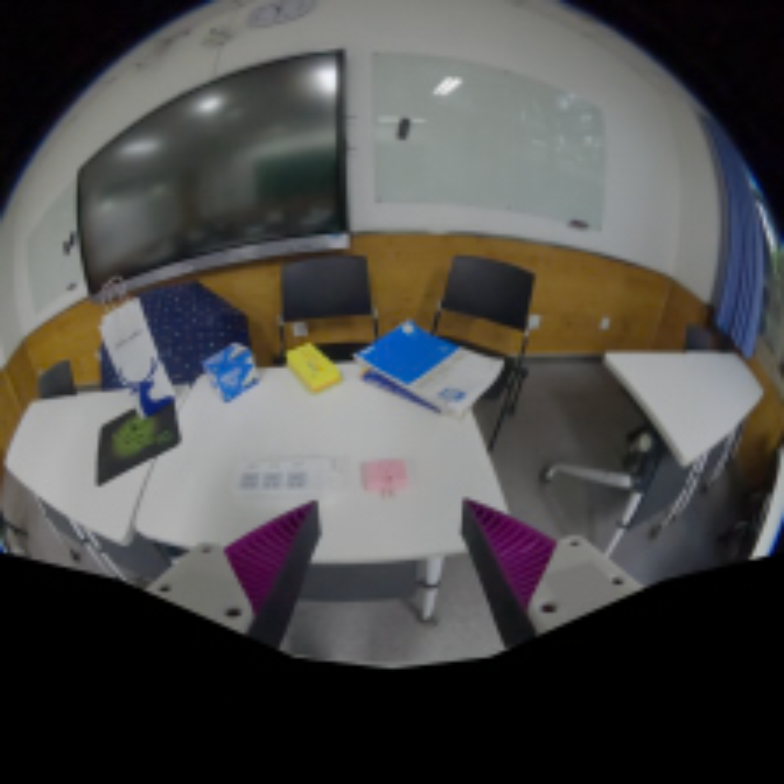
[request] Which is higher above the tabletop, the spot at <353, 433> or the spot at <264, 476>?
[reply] The spot at <264, 476> is higher.
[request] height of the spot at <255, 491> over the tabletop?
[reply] Its height is 29 mm.
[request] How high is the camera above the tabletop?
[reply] The camera is at 454 mm.
